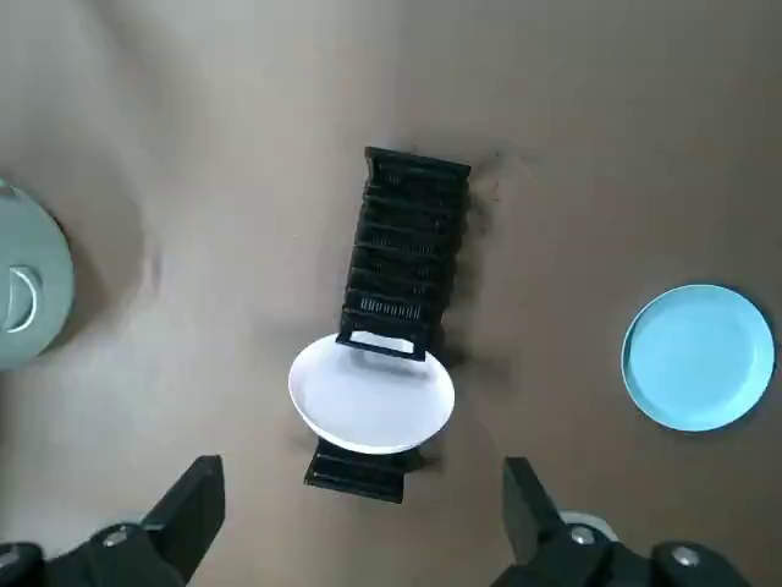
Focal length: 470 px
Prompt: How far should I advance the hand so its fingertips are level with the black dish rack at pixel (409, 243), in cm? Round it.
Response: about 43 centimeters

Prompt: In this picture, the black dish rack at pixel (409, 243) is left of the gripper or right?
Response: right

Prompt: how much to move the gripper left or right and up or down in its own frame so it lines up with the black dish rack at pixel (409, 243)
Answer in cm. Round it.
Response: 3 centimeters to the right, 7 centimeters up

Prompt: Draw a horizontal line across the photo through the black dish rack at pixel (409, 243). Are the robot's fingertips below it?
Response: yes

